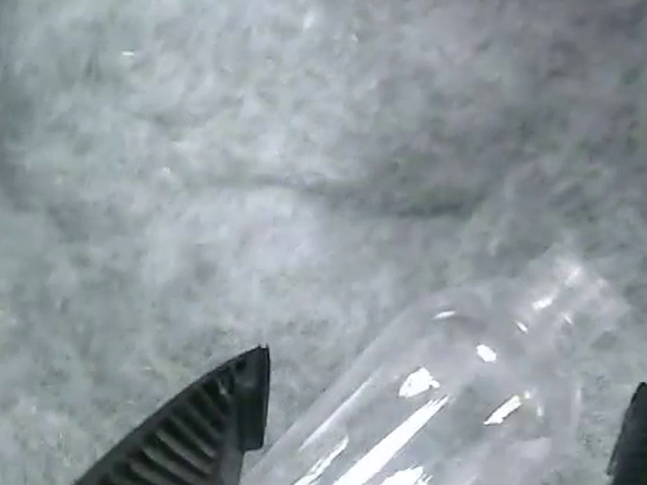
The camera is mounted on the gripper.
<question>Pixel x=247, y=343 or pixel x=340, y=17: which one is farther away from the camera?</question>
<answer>Pixel x=247, y=343</answer>
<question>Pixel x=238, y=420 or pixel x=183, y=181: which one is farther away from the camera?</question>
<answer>Pixel x=183, y=181</answer>
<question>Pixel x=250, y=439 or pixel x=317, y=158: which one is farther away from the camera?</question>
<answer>Pixel x=317, y=158</answer>
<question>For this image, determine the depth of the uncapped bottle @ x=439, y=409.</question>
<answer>Approx. 153 millimeters</answer>
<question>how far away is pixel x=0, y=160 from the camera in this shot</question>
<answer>Approx. 166 millimeters</answer>
